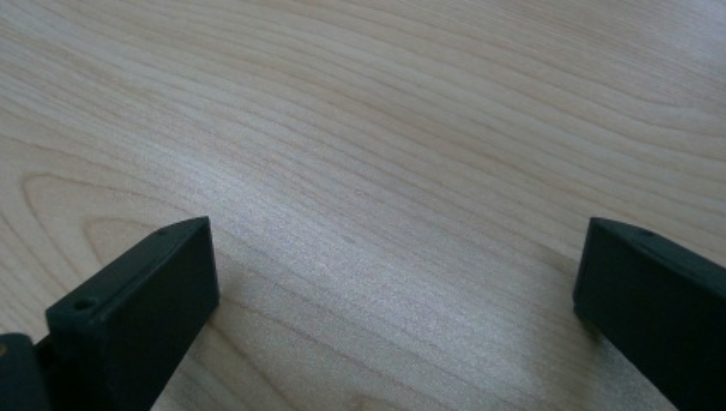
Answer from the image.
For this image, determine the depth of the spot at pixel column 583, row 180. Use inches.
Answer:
4.4 inches.
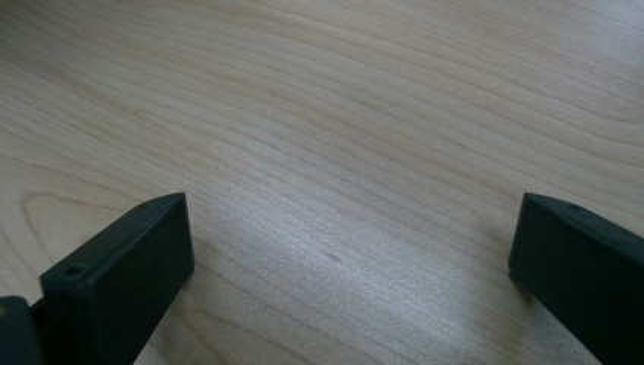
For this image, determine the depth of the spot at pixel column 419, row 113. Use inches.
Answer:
4.7 inches.
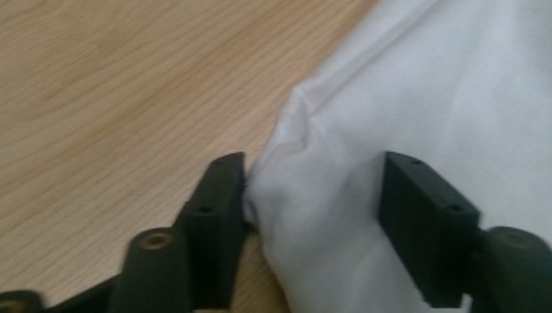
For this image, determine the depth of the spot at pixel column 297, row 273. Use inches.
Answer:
3.4 inches.
